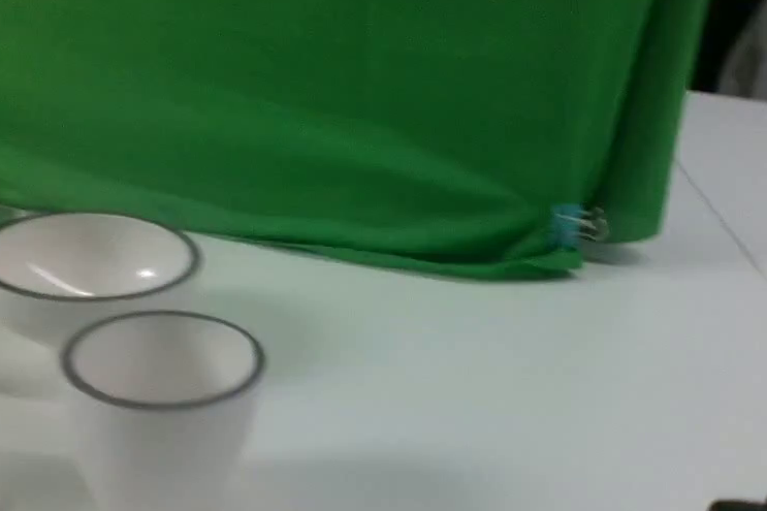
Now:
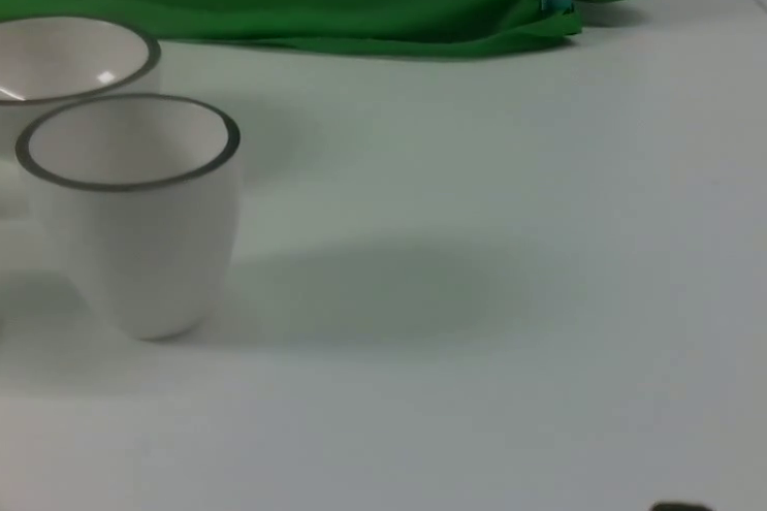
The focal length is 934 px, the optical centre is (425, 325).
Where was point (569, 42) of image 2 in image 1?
[570, 275]
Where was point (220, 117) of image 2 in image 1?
[249, 341]
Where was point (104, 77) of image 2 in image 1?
[145, 274]
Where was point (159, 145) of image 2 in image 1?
[191, 363]
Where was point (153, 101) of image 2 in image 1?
[192, 320]
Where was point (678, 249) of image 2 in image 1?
[655, 498]
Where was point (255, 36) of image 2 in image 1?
[283, 239]
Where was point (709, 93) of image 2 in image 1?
[696, 341]
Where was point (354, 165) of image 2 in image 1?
[360, 378]
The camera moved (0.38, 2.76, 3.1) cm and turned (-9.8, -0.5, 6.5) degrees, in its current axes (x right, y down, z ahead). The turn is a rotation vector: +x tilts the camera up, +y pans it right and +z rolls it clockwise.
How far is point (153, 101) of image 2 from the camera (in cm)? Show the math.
In image 1: (192, 320)
Lens distortion: small
Corrected for the turn = (192, 320) rotated by (9.8, 0.5, -6.5) degrees = (189, 186)
Shift in y = 186 - 101 = 85 px
Pixels from centre = 186 - 325 = -139 px
Depth = (focal length × move down - pixels from centre × move ahead) / shift = (934 × 2.76 - (-139) × 3.1) / 85 = (2577.84 - (-430.9)) / 85 = 3008.74 / 85 = 35.4 cm
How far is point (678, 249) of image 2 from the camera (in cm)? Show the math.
In image 1: (655, 498)
Lens distortion: small
Corrected for the turn = (655, 498) rotated by (9.8, 0.5, -6.5) degrees = (669, 310)
Shift in y = 310 - 249 = 61 px
Pixels from centre = 310 - 325 = -15 px
Depth = (focal length × move down - pixels from centre × move ahead) / shift = (934 × 2.76 - (-15) × 3.1) / 61 = (2577.84 - (-46.5)) / 61 = 2624.34 / 61 = 43.0 cm
